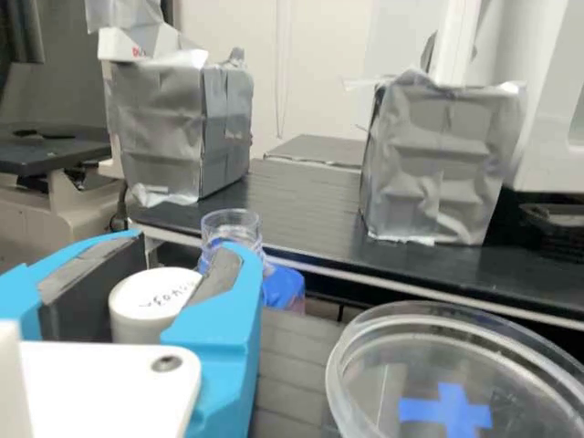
depth at point 425,96:
27.1 centimeters
point 468,25 vs point 317,218 nearer camera:
point 468,25
point 316,163 ↔ point 425,96 distance:
28.5 centimeters
Euclidean point 437,73–point 106,14:
25.5 centimeters
3D distance between point 317,218 and point 447,283:
12.6 centimeters
sensor-to-point 106,14 distance:
31.5 centimeters
